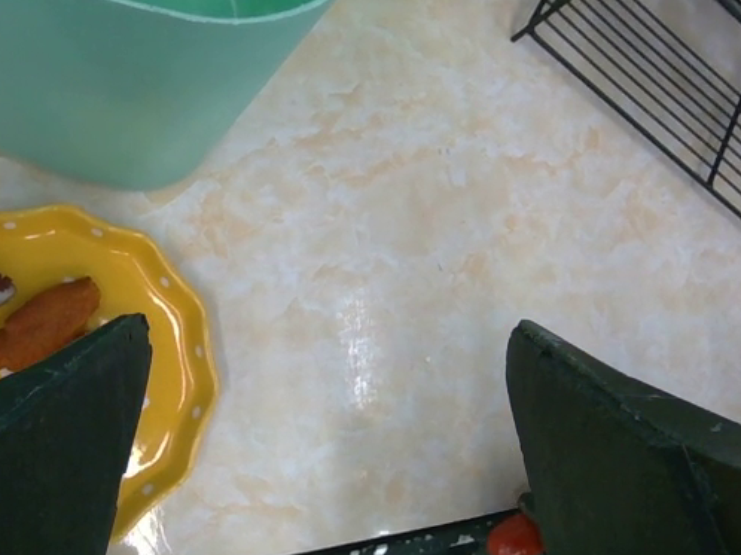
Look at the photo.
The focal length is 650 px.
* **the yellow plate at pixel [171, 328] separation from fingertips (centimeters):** 26
